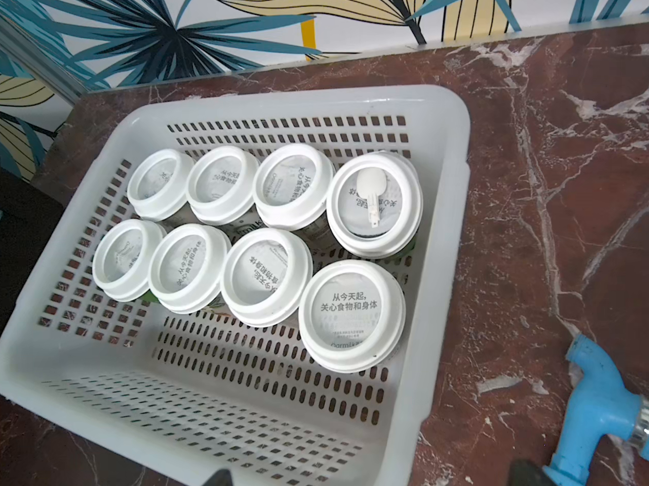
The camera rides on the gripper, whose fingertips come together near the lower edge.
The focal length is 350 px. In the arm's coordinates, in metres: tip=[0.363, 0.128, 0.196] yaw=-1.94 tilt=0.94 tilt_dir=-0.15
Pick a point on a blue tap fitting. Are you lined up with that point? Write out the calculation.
Blue tap fitting: pixel (632, 421)
Spot straight below the gripper: (441, 465)
Error right in the picture ≈ 0.117 m
Error up in the picture ≈ 0.024 m
Picture right, in the arm's axes = (cos(yaw), sin(yaw)) = (cos(-1.94), sin(-1.94)) = (-0.361, -0.933)
Picture up, in the arm's axes = (-sin(yaw), cos(yaw)) = (0.933, -0.361)
Move = error right * picture right + error up * picture up = 0.117 * (-0.361, -0.933) + 0.024 * (0.933, -0.361) = (-0.020, -0.118) m
Goal = tip + move = (0.363, 0.128) + (-0.020, -0.118) = (0.343, 0.010) m
Length of the move = sqrt((-0.020)^2 + (-0.118)^2) = 0.120 m
Lined up (within 0.02 m)? 0.120 >= 0.02, so no
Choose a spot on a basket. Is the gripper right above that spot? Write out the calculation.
Basket: pixel (447, 155)
Spot straight below the gripper: (441, 465)
Error right in the picture ≈ 0.028 m
Error up in the picture ≈ 0.166 m
Picture right, in the arm's axes = (cos(yaw), sin(yaw)) = (cos(-1.94), sin(-1.94)) = (-0.361, -0.933)
Picture up, in the arm's axes = (-sin(yaw), cos(yaw)) = (0.933, -0.361)
Move = error right * picture right + error up * picture up = 0.028 * (-0.361, -0.933) + 0.166 * (0.933, -0.361) = (0.145, -0.086) m
Goal = tip + move = (0.363, 0.128) + (0.145, -0.086) = (0.508, 0.042) m
Length of the move = sqrt(0.145^2 + (-0.086)^2) = 0.169 m
Lined up (within 0.02 m)? 0.169 >= 0.02, so no
